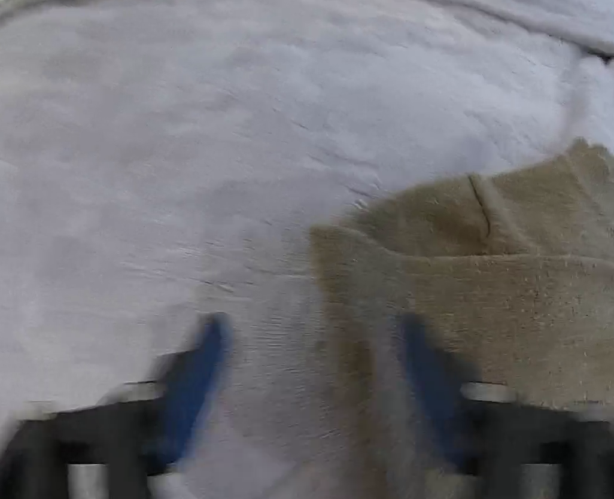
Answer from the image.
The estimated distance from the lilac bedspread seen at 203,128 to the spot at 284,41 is 0.120 m.
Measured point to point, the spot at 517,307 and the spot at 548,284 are 0.024 m apart.
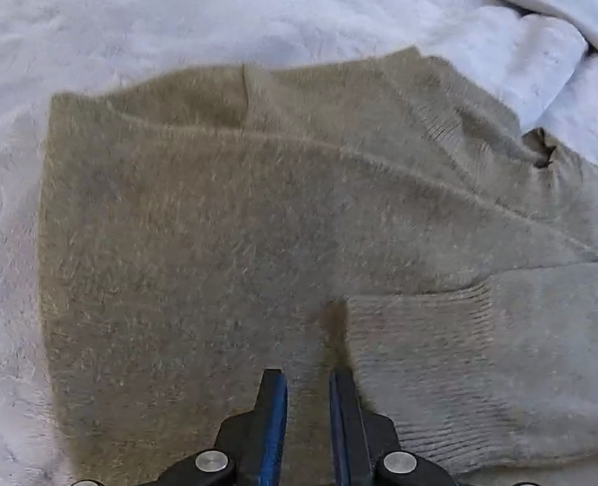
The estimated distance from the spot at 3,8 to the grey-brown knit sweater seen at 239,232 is 0.277 m.
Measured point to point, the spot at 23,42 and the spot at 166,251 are 0.200 m apart.
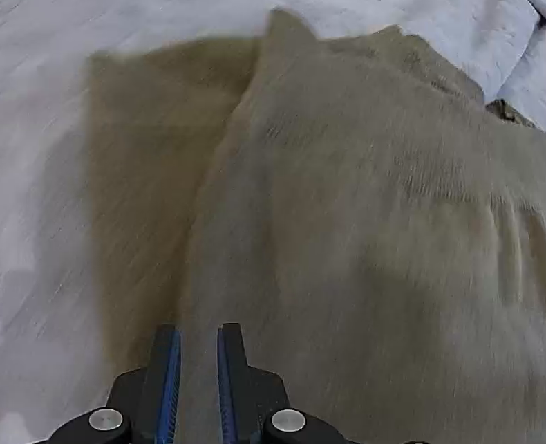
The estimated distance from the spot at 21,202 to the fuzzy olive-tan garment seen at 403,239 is 0.183 m.
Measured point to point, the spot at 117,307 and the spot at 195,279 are 0.032 m apart.
